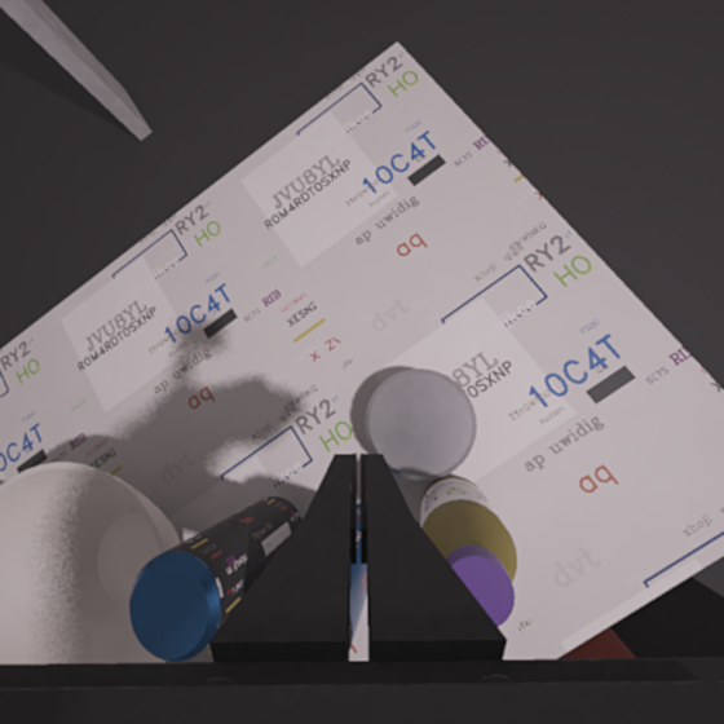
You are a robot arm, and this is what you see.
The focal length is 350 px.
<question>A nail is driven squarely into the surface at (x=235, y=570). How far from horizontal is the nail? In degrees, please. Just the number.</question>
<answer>0</answer>
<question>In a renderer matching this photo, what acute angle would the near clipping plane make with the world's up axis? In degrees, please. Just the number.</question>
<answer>77</answer>
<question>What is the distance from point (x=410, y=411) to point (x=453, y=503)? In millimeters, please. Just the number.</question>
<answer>80</answer>
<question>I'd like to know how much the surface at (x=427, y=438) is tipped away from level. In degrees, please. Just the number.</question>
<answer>0</answer>
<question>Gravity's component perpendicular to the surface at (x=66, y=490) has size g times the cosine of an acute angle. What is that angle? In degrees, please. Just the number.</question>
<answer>57</answer>
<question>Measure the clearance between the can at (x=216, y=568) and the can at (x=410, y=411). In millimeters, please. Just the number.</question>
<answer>88</answer>
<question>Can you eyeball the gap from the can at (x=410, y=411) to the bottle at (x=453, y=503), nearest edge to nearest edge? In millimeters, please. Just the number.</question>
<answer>5</answer>
